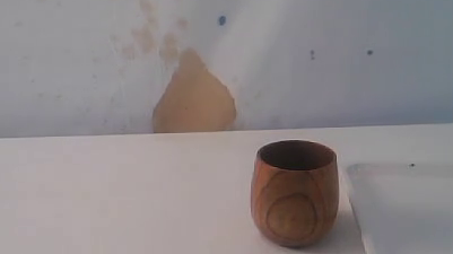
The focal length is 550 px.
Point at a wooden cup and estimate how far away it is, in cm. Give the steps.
Pixel: (294, 186)
Edge pixels: (251, 193), (338, 193)
Span in the image = 338 - 251 = 87 px
Physical span: about 6.1 cm
Distance from the camera = focal length * physical span / span in the image = 550 * 6.1 / 87 = 38.6 cm
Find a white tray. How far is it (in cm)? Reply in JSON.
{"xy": [442, 226], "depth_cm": 42.8}
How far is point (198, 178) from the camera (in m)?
0.527
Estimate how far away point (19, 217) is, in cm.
47.8
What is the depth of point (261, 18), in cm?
58.6
